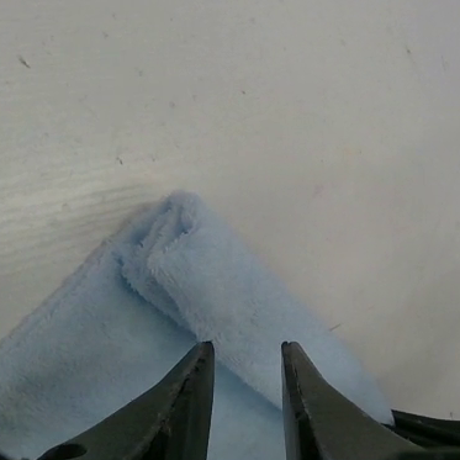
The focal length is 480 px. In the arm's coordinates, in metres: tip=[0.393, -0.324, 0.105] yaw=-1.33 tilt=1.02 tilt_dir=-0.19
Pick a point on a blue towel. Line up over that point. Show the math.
Blue towel: at (175, 281)
Going straight down, the gripper lands at: (141, 327)
Error right in the image ~ 0.006 m
Error up in the image ~ 0.020 m
Image right, in the arm's axes = (cos(yaw), sin(yaw)) = (cos(-1.33), sin(-1.33)) = (0.238, -0.971)
Image up, in the arm's axes = (-sin(yaw), cos(yaw)) = (0.971, 0.238)
Move = error right * image right + error up * image up = 0.006 * (0.238, -0.971) + 0.020 * (0.971, 0.238) = (0.021, -0.001) m
New position = tip + move = (0.393, -0.324) + (0.021, -0.001) = (0.414, -0.325) m
Distance to move = sqrt(0.021**2 + (-0.001)**2) = 0.021 m
Lined up to begin with (within 0.02 m)? 0.021 >= 0.02, so no
